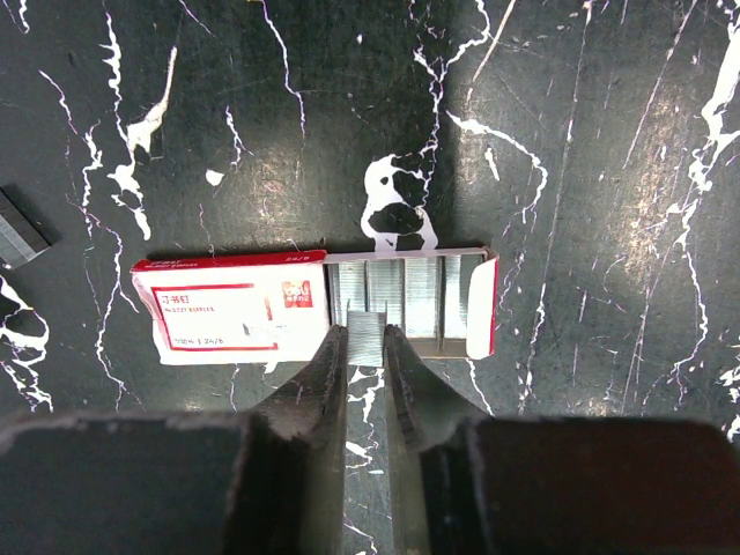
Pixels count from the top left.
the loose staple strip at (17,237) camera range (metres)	0.162
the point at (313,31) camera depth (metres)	0.131
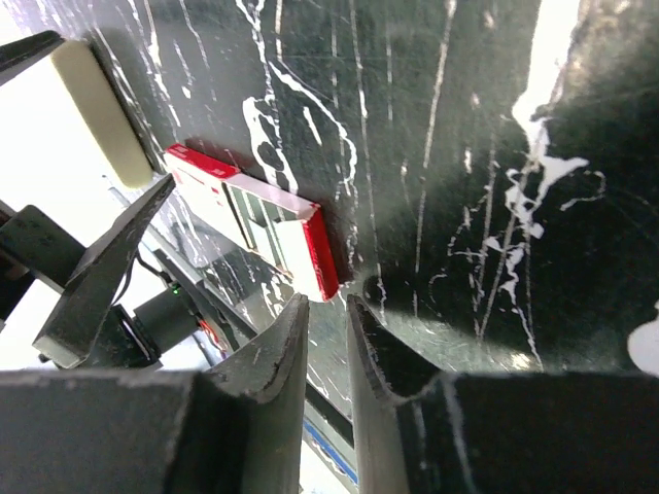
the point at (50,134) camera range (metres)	0.585
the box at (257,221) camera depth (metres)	0.167
